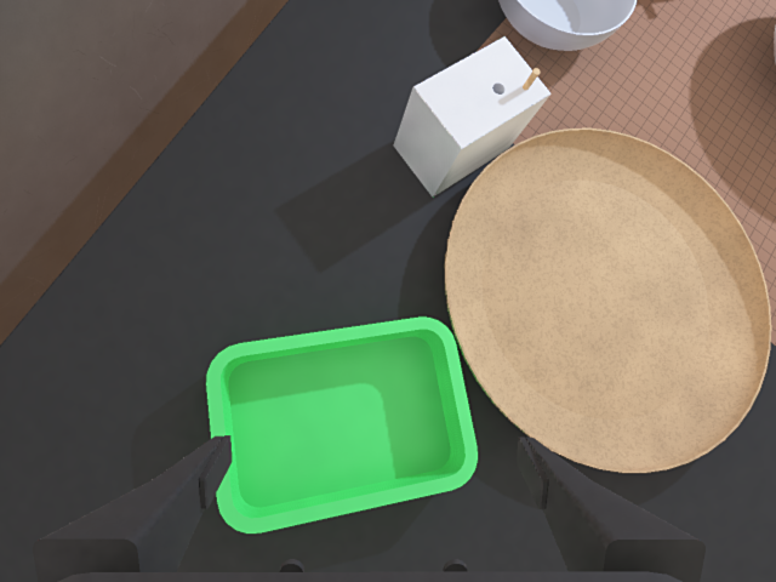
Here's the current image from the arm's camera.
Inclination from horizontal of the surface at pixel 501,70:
0°
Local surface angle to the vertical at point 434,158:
0°
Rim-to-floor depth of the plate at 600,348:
1.9cm
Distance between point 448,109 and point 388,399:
17.6cm
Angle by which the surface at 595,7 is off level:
42°
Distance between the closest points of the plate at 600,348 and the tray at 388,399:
0.5cm
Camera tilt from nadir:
17°
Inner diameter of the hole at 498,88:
0.8cm
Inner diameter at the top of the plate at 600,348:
23.0cm
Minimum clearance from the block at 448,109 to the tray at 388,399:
9.3cm
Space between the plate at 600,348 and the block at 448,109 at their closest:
0.6cm
